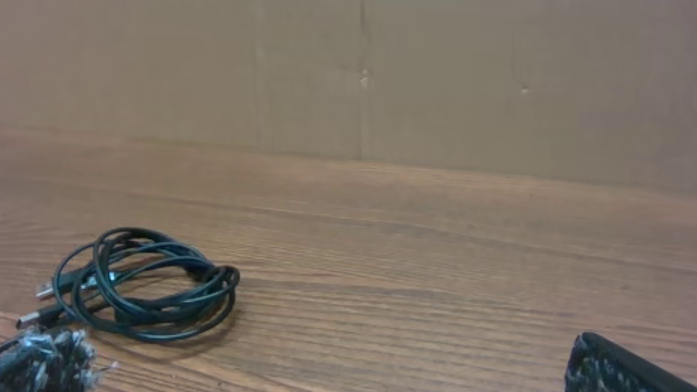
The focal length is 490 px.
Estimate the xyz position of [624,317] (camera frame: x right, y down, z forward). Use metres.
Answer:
(0.208, 0.092, 0.376)

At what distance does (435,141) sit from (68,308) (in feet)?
1.435

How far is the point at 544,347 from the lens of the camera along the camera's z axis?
0.350 m

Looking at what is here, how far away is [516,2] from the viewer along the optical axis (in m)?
0.526

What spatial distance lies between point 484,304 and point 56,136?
2.316 ft

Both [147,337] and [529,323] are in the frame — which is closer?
[147,337]

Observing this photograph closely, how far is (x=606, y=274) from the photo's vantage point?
42.5 cm

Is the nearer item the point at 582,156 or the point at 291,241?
the point at 291,241

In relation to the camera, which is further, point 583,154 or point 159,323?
point 583,154

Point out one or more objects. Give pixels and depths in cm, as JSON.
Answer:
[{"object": "cardboard wall", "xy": [459, 32], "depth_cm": 55.4}]

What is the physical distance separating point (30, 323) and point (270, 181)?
0.976 feet

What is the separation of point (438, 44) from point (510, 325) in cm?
33.7

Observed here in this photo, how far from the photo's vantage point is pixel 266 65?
63.3 centimetres

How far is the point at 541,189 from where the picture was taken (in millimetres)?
576

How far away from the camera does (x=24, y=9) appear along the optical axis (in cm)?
69.6

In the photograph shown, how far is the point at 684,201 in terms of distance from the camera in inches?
21.50

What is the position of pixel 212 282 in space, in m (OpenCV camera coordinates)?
(-0.103, 0.065, 0.368)

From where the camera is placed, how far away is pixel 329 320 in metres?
0.375
